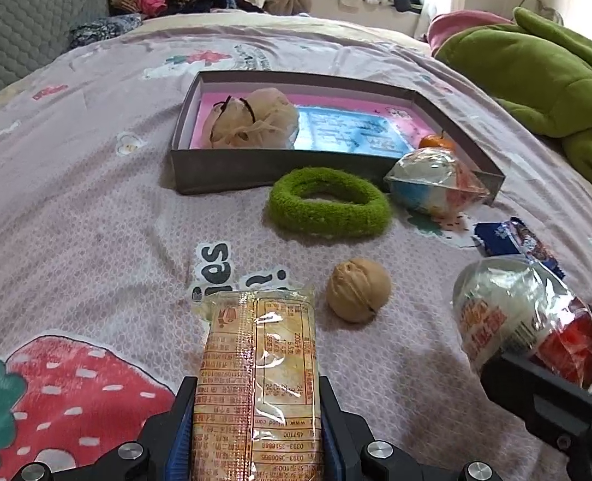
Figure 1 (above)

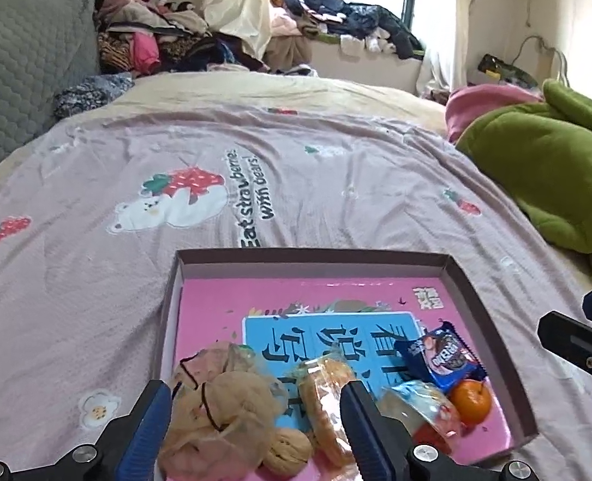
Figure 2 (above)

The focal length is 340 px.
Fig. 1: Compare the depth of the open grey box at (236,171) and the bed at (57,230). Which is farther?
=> The open grey box is further away.
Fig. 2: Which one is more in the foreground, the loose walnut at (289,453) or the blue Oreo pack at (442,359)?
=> The loose walnut is nearer the lens.
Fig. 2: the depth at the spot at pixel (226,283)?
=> Its depth is about 31.8 cm.
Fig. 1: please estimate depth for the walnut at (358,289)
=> It's 15.4 cm away.
